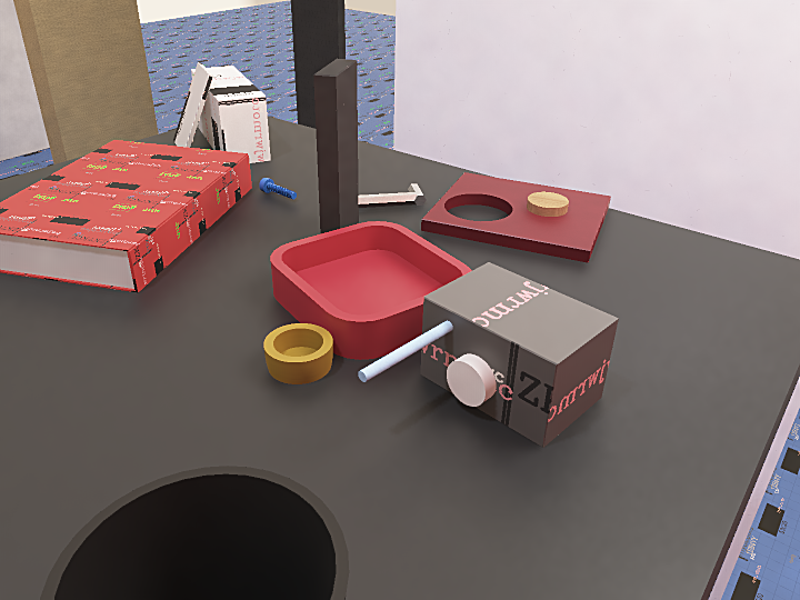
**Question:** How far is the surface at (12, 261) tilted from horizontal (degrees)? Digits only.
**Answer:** 90

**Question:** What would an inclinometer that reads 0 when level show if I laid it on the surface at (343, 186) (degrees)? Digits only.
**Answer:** 90

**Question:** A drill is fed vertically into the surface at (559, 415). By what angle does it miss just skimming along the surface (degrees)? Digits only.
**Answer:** 0

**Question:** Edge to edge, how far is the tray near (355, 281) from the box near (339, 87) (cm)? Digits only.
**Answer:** 1.5

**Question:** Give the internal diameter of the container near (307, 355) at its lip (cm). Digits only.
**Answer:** 2.5

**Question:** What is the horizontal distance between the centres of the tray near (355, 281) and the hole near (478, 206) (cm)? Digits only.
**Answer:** 14.2

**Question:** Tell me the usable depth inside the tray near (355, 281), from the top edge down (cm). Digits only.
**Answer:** 1.8

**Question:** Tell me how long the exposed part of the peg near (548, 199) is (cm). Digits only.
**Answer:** 0.7

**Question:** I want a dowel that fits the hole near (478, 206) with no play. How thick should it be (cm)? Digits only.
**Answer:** 5.1

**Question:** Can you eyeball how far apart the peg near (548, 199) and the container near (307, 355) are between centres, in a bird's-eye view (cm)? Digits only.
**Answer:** 24.5

